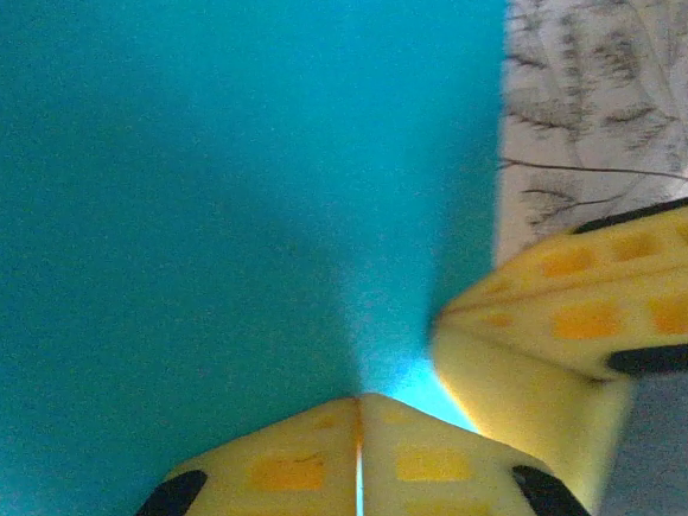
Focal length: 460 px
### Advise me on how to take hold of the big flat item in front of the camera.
Pinch it gently by an exposed edge and keep it supported so that it doesn't bend or slip.

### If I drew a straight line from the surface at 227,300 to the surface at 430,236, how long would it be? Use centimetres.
3.9

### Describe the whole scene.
A plain teal surface fills most of the view, with a pair of yellow gripper fingers with orange-tinted openings at the bottom edge. Another yellow gripper-like part with black pieces reaches in from the right. Behind it, at the upper right, is a pale surface with a dark branch-like pattern.

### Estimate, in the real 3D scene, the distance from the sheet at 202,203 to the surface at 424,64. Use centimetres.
4.0

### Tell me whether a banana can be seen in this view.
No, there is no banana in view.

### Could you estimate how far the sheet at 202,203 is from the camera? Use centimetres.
6.1

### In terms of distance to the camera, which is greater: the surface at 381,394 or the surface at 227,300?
surface at 381,394

